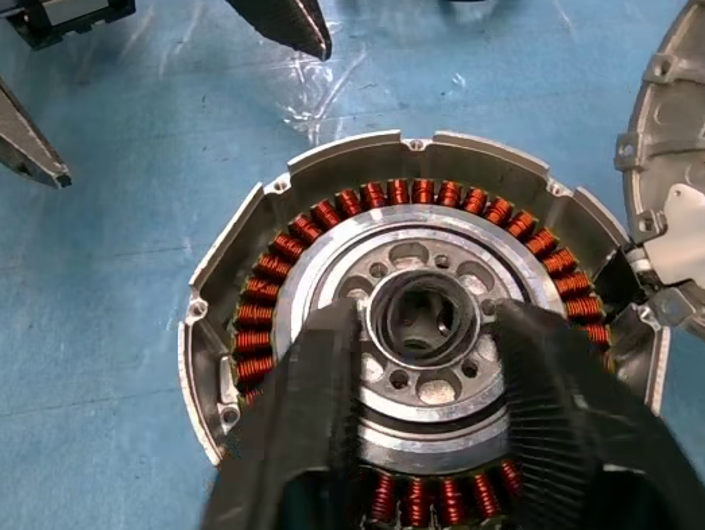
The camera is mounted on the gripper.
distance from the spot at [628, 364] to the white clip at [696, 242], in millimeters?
~27 mm
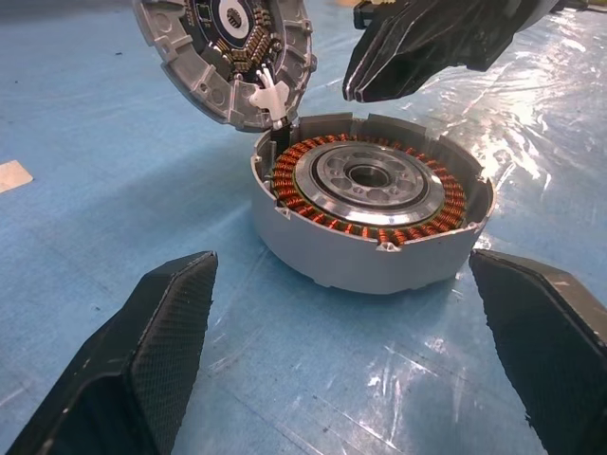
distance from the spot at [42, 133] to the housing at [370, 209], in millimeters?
~208 mm
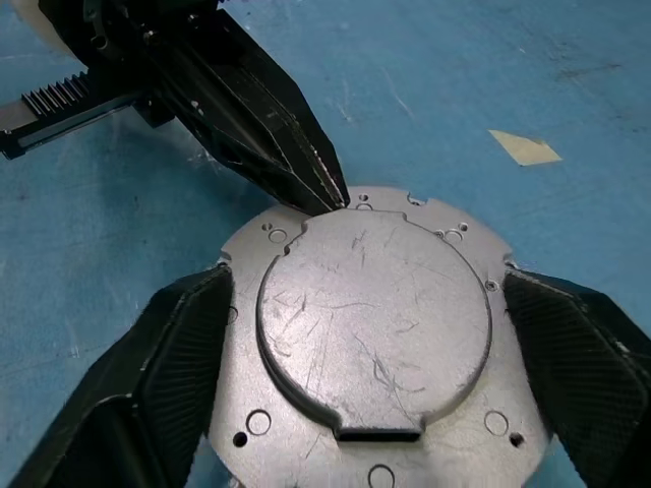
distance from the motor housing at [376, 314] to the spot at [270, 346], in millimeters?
~24 mm
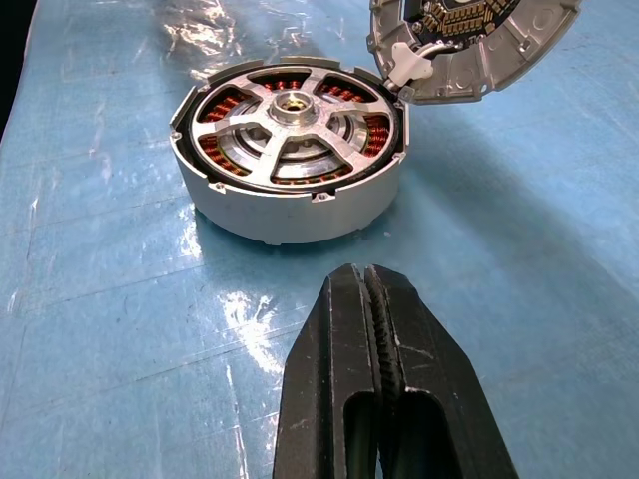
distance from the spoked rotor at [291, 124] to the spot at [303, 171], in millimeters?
~22 mm
